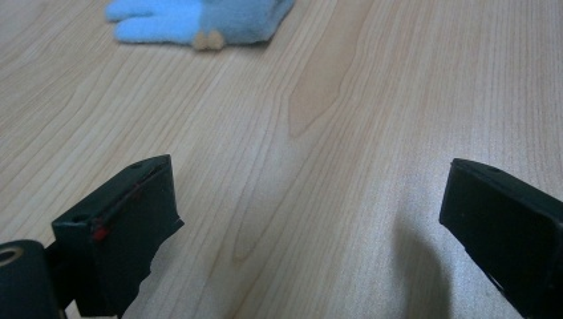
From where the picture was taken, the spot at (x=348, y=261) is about 10.4 cm away.
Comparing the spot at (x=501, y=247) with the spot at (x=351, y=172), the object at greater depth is the spot at (x=351, y=172).
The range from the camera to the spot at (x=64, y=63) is 17.8 cm.
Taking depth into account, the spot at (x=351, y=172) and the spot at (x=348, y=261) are 3.6 cm apart.
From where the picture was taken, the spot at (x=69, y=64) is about 17.7 cm away.
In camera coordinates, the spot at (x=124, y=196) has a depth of 6.8 cm.
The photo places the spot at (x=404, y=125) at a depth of 13.0 cm.
